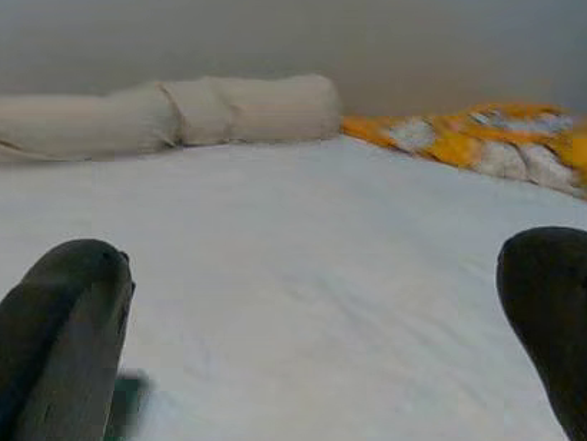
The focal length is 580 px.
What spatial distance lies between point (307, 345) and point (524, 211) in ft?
1.49

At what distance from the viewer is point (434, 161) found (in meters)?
1.02

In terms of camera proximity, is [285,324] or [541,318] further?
[285,324]

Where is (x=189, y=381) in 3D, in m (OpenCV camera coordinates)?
(-0.077, 0.119, 0.425)

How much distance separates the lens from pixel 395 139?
1128mm

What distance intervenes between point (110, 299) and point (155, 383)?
35.6cm

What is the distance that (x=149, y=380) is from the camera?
42.5 cm

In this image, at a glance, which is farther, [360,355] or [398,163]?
[398,163]

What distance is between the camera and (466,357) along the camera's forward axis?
0.46 metres

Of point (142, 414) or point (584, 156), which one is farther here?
point (584, 156)

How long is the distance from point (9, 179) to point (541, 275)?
98.3 cm

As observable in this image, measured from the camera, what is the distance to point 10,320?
70 millimetres

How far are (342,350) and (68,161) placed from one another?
29.73 inches

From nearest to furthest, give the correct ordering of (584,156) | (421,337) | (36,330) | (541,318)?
(36,330) < (541,318) < (421,337) < (584,156)

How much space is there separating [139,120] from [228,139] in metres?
0.18

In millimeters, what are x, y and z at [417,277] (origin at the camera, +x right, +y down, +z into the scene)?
(126, 58, 594)

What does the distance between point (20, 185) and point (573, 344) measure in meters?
0.94

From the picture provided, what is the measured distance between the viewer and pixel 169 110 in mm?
1114

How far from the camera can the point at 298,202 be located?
2.702 ft

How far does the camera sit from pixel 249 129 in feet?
3.80

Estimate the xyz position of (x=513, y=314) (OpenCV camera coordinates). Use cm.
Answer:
(3.8, 1.6, 10.0)

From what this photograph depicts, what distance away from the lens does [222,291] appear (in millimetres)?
563

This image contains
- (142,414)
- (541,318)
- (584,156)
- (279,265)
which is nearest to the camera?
(541,318)
